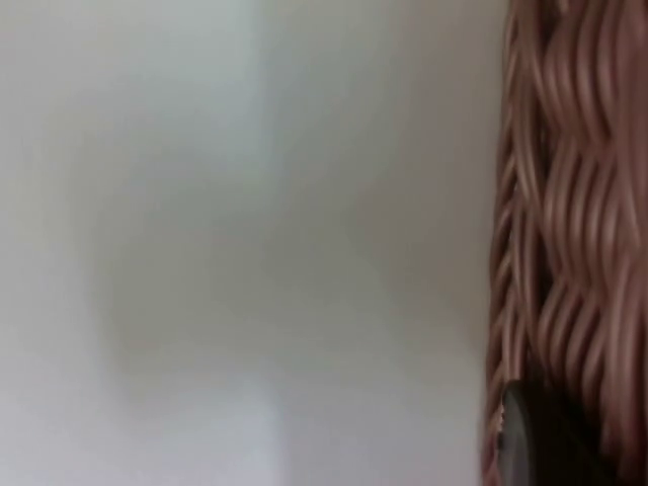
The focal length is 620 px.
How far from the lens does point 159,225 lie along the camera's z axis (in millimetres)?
115

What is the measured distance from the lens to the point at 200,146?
0.377ft

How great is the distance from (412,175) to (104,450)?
83mm

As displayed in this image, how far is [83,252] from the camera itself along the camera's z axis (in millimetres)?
111

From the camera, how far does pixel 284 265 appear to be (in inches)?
4.97

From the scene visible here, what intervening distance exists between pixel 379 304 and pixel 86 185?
6.4 centimetres

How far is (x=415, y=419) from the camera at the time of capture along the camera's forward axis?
0.15 m

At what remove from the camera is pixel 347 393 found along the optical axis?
0.453 feet

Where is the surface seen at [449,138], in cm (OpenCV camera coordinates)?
(2.6, -2.5, 13.4)

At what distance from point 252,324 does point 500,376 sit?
0.190ft

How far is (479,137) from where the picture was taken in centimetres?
13.6

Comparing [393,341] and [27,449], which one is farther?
[393,341]

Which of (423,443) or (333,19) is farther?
(423,443)

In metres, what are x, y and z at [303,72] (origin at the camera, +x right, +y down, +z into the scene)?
(-0.005, -0.035, 0.119)

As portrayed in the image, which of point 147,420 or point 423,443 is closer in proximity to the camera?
point 147,420

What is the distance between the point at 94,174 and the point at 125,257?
0.052 ft

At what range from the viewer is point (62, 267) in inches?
4.34

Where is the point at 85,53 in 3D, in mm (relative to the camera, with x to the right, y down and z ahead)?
(-40, -34, 104)

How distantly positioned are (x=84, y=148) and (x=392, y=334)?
7.4 centimetres

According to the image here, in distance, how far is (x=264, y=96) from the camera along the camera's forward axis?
11.7 cm

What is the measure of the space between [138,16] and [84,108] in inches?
0.71
